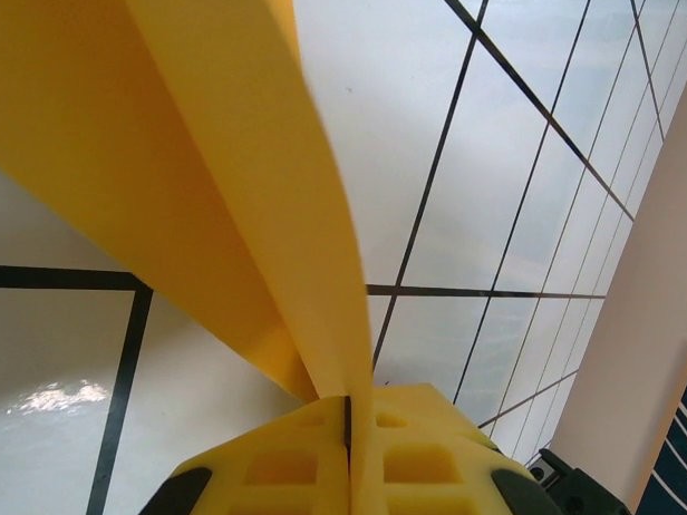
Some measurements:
Query: depth from camera for the spot at (47, 165)
Report lengths in metres.
Result: roughly 0.073 m
Query: How far does the camera sit from the spot at (96, 436)? Report lengths in metres.
Result: roughly 0.097 m
Query: Estimate depth: the spot at (542, 386). Report lengths in metres.
Result: roughly 0.429 m
Query: Give the depth of the spot at (467, 303) relative to the camera. Report lengths in metres.
Result: roughly 0.229 m
Query: From this vantage point, how far off is the spot at (418, 307)? Report lengths in metres.
Result: roughly 0.190 m
Query: camera to the spot at (177, 301) distance pls
Report lengths in metres.
Result: roughly 0.099 m
